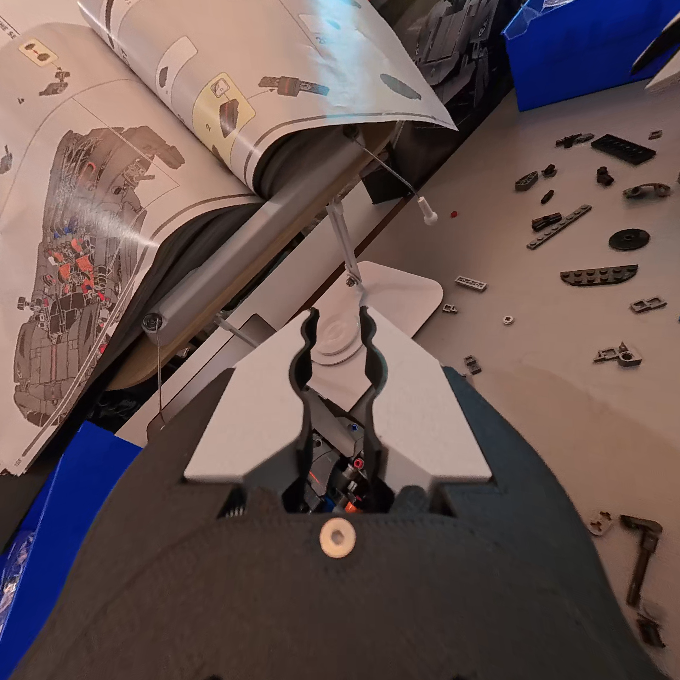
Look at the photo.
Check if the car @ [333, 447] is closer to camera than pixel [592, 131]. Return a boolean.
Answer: True
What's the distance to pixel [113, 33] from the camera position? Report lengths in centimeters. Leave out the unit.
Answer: 19.0
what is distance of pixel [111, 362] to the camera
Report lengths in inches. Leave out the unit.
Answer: 7.6
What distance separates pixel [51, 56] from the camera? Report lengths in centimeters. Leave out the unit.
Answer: 18.6
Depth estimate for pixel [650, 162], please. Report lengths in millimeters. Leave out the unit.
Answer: 271
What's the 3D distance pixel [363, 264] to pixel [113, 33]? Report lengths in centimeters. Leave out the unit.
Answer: 30.0
